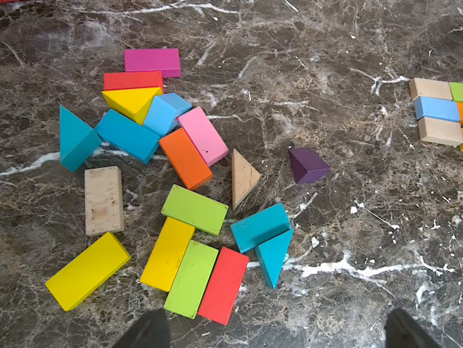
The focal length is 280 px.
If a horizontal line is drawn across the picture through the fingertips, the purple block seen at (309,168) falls above it.
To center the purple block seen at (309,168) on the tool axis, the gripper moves 0.039m right and 0.055m down.
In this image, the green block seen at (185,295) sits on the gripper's left.
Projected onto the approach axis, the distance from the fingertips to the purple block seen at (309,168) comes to 0.210m.
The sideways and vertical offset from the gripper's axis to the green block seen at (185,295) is 0.081m left and 0.131m down.
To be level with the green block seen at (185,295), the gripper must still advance 0.120m.
